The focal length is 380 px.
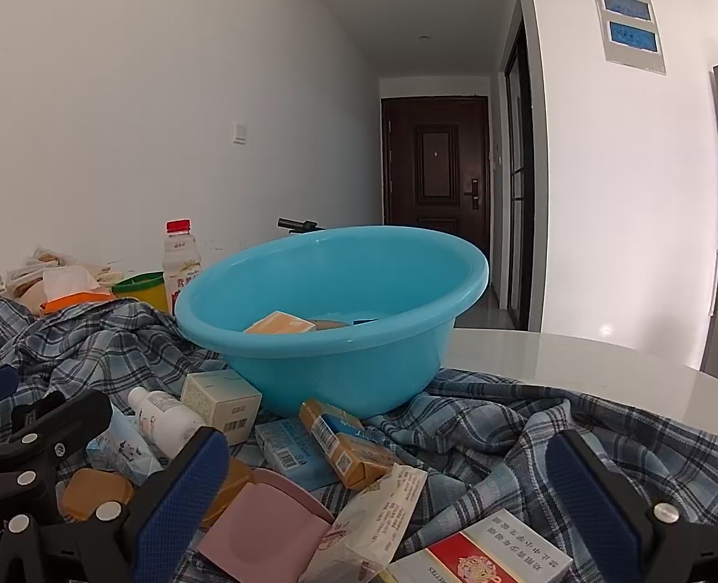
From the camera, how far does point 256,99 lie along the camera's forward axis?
1.553 meters

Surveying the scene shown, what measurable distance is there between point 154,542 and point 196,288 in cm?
33.3

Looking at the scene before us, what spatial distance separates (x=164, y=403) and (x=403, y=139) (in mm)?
4337

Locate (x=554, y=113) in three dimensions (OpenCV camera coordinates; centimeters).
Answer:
(80.9, -77.7, 132.2)

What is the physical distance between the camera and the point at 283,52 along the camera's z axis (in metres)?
1.727

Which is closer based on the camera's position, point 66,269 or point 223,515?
point 223,515

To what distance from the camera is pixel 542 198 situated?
1503mm

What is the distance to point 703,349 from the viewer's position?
1306 millimetres

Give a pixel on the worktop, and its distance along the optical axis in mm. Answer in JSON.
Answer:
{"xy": [601, 364], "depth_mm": 415}

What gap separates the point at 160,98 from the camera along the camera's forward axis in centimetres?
98.5

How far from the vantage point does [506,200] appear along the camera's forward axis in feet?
10.348

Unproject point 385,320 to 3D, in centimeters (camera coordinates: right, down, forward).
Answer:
(1.7, 1.9, 24.7)

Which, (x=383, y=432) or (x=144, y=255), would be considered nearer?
(x=383, y=432)

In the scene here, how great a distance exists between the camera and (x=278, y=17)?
1597 mm

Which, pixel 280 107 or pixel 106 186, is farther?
pixel 280 107

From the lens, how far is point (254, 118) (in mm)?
1564

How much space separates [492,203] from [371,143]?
1456 mm

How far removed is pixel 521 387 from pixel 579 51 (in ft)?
5.520
